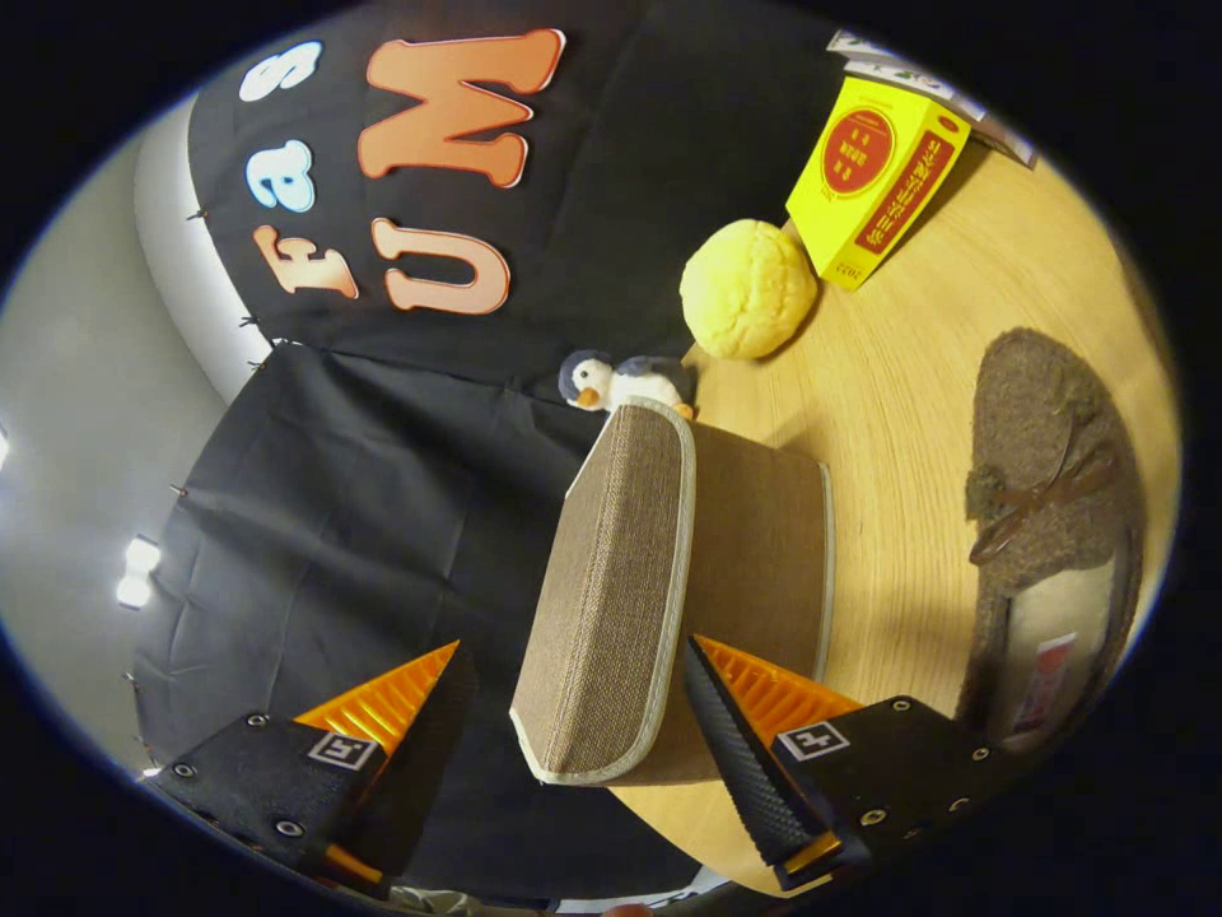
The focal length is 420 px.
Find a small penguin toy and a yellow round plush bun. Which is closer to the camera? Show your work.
Small penguin toy: at (596, 386), depth ~ 59.8 cm
Yellow round plush bun: at (749, 288), depth ~ 32.4 cm
Compare the depths: 32.4 < 59.8
Closer to the camera: yellow round plush bun
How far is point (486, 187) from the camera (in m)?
0.508
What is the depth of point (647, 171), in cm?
43.5
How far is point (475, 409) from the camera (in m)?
1.109
